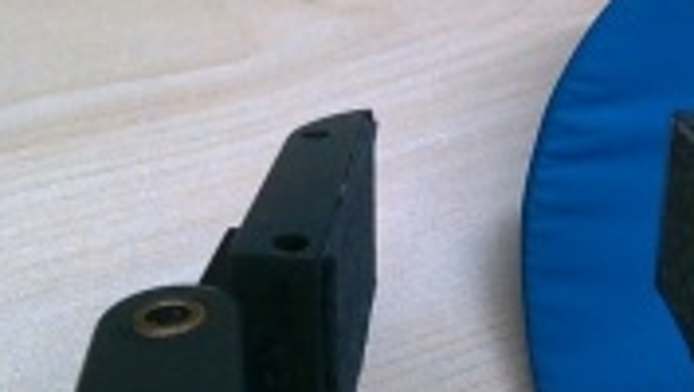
Question: Tell me the distance between the camera and the surface at (111, 354). I need it in centimeters. A rough figure will do. Just the number.
Answer: 7

Question: Give the depth of the surface at (413, 303) relative to the camera. I need it in centimeters. A rough figure will do. Just the number.
Answer: 16

Question: Give an estimate of the distance between the surface at (413, 303) and the surface at (111, 354). I need it in centimeters. A rough figure will do. Just the number.
Answer: 9

